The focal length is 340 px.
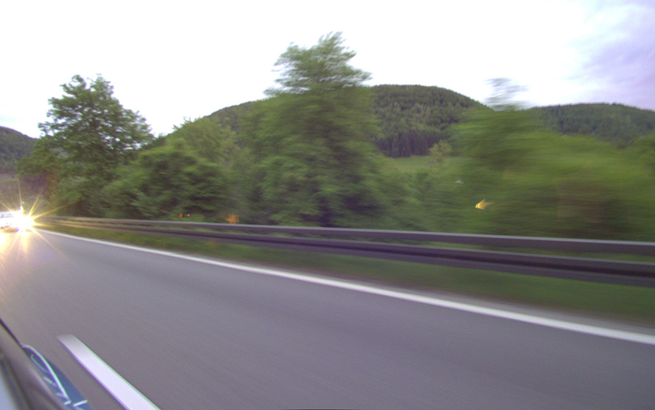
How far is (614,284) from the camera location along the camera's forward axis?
4613mm

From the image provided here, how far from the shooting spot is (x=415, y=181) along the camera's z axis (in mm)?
73759

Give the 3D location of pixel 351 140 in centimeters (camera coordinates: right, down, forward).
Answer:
(212, -456, 2513)

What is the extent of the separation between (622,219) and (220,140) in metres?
64.4

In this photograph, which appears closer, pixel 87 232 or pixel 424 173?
pixel 87 232

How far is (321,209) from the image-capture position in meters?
27.3

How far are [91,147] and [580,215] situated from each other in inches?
1600

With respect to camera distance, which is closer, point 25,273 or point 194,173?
point 25,273

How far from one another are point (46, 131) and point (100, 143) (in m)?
5.38

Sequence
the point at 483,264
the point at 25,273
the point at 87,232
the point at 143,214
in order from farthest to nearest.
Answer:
the point at 143,214
the point at 87,232
the point at 25,273
the point at 483,264

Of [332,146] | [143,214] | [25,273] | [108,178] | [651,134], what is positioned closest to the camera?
[25,273]

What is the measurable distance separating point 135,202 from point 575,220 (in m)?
28.8

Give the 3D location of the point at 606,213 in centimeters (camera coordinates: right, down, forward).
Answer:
(836, 28, 1002)

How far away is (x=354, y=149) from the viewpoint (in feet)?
79.3

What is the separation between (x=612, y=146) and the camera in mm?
25516

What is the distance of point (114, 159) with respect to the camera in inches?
1412

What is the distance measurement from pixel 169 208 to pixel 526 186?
22896mm

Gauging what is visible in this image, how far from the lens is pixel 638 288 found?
4785mm

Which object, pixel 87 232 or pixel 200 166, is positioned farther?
pixel 200 166

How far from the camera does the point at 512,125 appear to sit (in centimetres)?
1292

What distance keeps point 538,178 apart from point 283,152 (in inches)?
759

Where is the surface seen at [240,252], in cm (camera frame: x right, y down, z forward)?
(-250, 144, 1038)

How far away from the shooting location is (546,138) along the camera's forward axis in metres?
13.6
